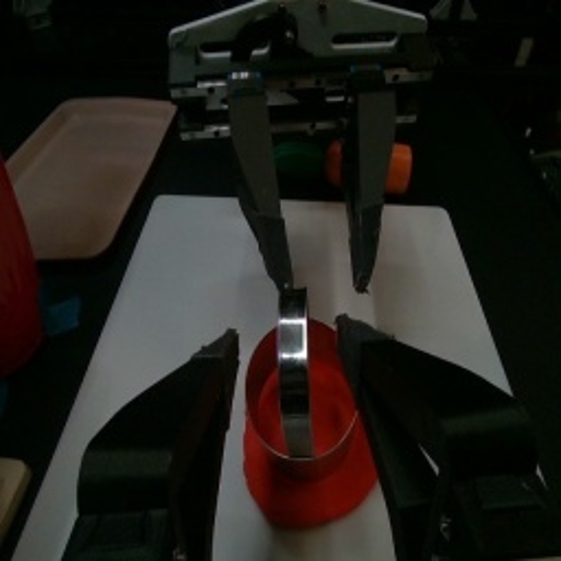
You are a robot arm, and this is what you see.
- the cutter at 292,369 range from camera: 0.131m
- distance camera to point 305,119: 0.196m
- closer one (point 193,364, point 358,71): point 193,364
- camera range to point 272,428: 0.174m
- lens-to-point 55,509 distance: 0.172m
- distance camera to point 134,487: 0.069m
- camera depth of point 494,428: 0.072m
